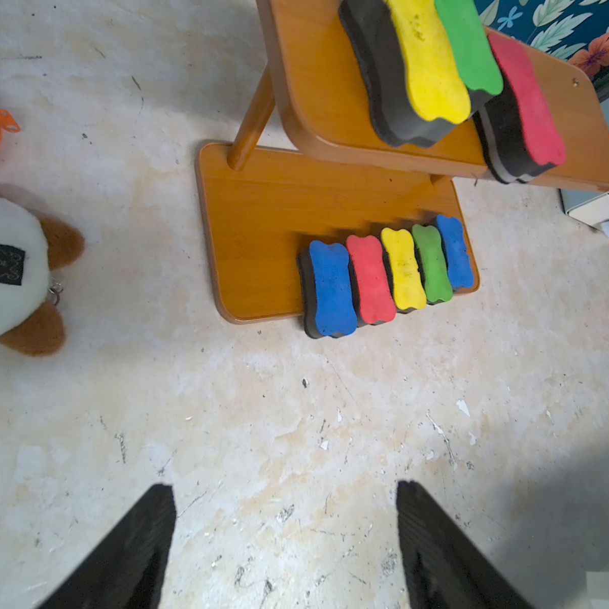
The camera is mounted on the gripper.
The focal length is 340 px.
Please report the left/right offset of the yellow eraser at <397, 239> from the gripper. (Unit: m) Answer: Laterally, the yellow eraser at <397, 239> lies away from the gripper tips by 0.09 m right.
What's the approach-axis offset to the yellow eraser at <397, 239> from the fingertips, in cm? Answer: The forward offset of the yellow eraser at <397, 239> from the gripper's fingertips along the approach axis is 24 cm.
